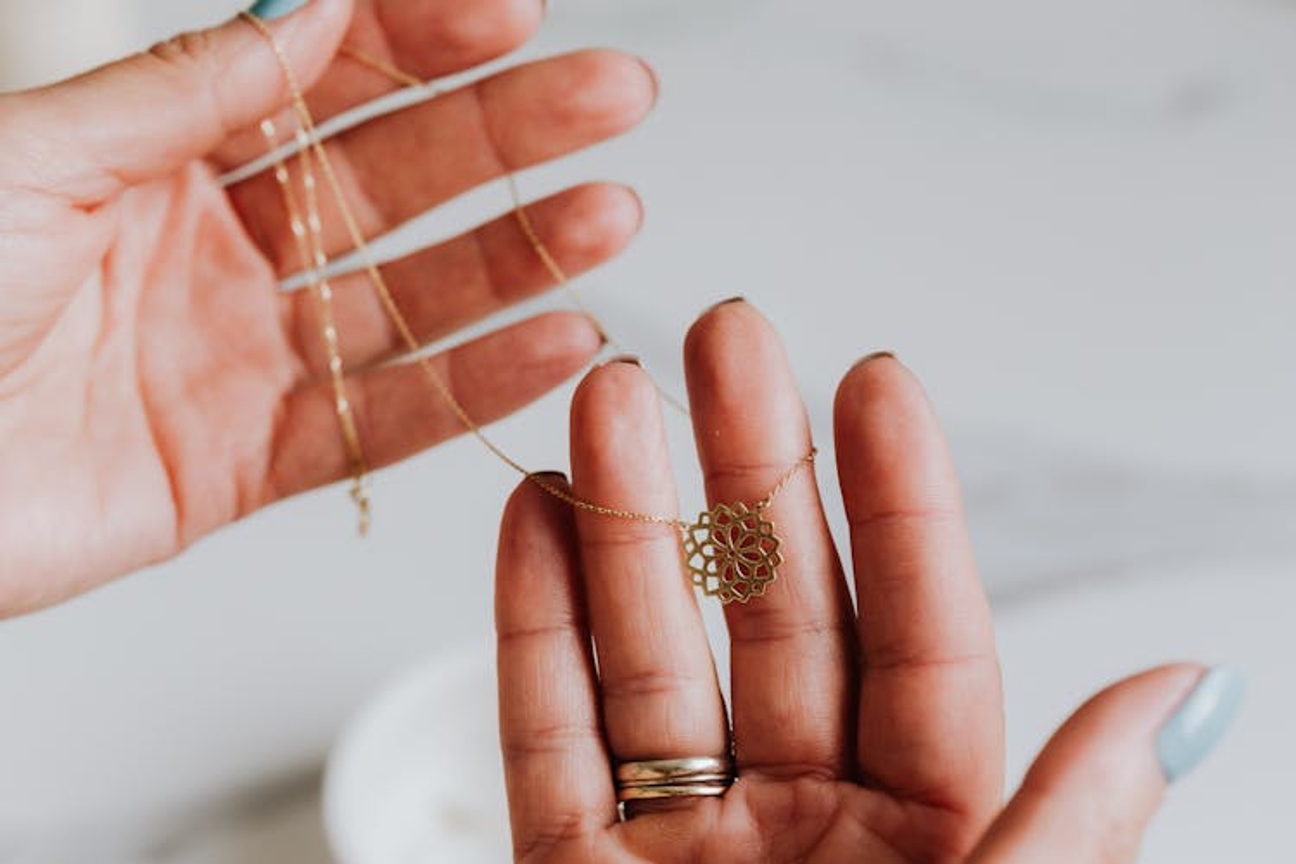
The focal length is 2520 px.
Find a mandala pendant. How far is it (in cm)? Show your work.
Pixel: (733, 553)
Opposite edges: (711, 510), (754, 597)
Apparent span = sqrt((754 - 711)**2 + (597 - 510)**2) = 97 px
Real span ~ 1.6 cm
Distance from the camera = focal length * real span / apparent span = 2520 * 1.6 / 97 = 41.6 cm
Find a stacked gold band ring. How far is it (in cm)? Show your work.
Pixel: (674, 778)
Opposite edges: (617, 783), (733, 775)
Apparent span = sqrt((733 - 617)**2 + (783 - 775)**2) = 116 px
Real span ~ 1.9 cm
Distance from the camera = focal length * real span / apparent span = 2520 * 1.9 / 116 = 41.3 cm
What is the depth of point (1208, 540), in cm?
57.7
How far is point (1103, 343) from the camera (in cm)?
58.8
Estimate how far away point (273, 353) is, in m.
0.491
